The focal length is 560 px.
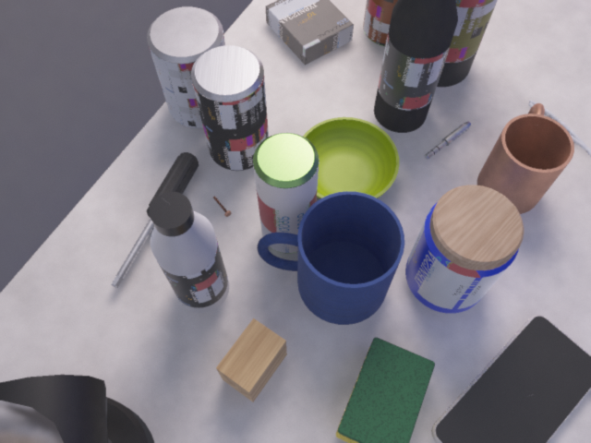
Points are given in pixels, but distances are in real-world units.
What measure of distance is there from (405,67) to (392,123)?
0.281 feet

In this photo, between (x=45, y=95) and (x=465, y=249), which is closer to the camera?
(x=465, y=249)

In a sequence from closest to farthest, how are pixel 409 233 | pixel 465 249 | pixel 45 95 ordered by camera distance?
pixel 465 249 → pixel 409 233 → pixel 45 95

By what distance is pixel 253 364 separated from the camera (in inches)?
18.06

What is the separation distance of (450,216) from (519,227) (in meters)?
0.05

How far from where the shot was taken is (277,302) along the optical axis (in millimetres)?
533

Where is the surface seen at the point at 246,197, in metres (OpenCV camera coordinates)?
(-0.051, -0.025, 0.585)

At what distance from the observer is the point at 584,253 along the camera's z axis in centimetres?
55.5

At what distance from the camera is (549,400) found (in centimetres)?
48.3

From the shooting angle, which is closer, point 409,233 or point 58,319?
point 58,319

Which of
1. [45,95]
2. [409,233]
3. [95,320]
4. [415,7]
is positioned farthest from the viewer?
[45,95]

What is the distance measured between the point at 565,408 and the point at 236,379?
0.923 ft

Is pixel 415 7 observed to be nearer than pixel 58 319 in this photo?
Yes

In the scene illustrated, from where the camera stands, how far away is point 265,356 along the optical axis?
0.46 meters

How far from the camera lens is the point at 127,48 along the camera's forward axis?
37.37 inches

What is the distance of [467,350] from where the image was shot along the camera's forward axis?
51.1 cm

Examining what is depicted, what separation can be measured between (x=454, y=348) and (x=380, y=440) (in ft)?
0.39

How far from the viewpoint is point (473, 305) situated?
51.5cm

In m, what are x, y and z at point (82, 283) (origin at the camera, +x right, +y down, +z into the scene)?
(-0.205, 0.060, 0.542)

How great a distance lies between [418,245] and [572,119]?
0.29 metres

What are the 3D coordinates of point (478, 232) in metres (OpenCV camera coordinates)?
(0.143, 0.008, 0.437)

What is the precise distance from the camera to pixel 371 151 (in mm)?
600

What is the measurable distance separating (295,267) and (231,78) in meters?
0.18
